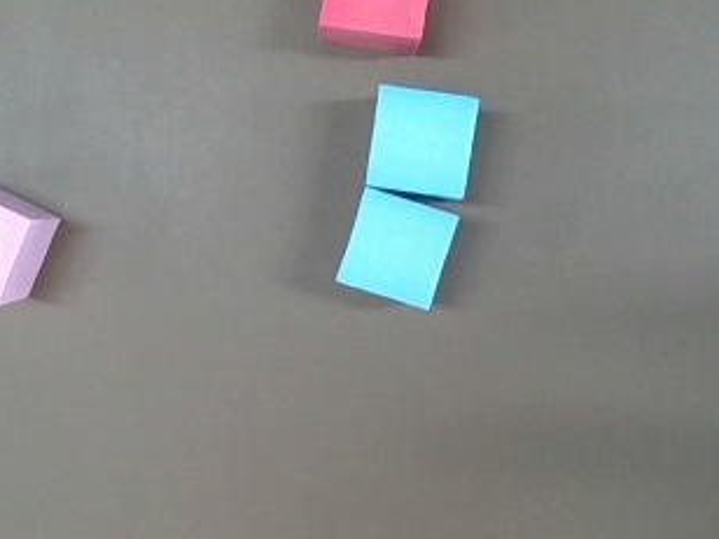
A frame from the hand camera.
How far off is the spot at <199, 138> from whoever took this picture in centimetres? 60.7 cm.
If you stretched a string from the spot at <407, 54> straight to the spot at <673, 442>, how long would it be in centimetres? 31.7 cm.
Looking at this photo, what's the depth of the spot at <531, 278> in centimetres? 61.6 cm.
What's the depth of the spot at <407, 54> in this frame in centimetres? 60.2 cm.
